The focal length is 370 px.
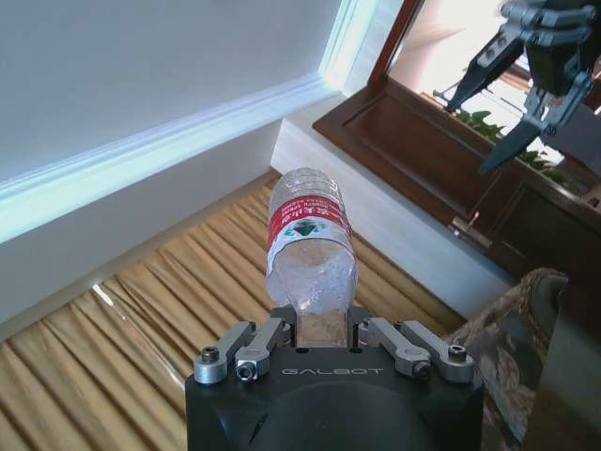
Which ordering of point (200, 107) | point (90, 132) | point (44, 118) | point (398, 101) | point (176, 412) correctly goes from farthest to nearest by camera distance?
point (398, 101), point (200, 107), point (176, 412), point (90, 132), point (44, 118)

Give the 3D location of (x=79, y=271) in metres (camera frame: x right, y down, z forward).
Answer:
(-1.153, 0.212, 1.907)

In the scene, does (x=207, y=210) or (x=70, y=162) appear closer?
(x=70, y=162)

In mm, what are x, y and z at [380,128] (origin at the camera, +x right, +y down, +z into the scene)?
(511, -659, 2386)

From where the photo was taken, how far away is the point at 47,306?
199.5 centimetres

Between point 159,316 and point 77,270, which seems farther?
point 159,316

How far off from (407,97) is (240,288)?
1.762 metres

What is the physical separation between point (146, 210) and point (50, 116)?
0.655 meters

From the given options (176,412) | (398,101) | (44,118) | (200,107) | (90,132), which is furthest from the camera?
(398,101)

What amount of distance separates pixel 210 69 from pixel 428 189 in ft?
4.624

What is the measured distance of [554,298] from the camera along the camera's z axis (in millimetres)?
1163

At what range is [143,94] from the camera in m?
1.776

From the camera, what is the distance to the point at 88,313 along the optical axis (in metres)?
2.116

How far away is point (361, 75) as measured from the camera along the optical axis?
2.823 m

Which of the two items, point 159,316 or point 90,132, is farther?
point 159,316

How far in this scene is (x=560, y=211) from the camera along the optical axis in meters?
2.227

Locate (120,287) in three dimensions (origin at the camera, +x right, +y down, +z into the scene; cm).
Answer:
(-112.4, 35.8, 228.8)

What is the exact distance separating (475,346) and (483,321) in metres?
0.166

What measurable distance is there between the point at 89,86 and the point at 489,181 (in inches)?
86.00

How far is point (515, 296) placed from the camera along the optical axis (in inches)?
48.32

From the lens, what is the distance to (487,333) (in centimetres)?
115.3

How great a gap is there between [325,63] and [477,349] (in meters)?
2.447

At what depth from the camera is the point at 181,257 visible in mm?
2564
